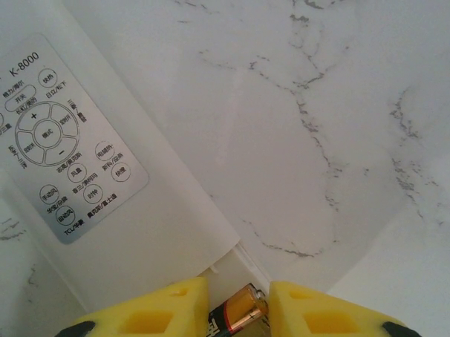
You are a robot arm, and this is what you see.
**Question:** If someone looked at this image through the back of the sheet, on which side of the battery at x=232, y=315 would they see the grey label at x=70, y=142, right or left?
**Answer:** right

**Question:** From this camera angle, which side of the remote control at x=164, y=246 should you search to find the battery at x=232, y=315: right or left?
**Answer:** right

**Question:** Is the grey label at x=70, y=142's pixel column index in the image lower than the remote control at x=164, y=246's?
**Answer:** yes

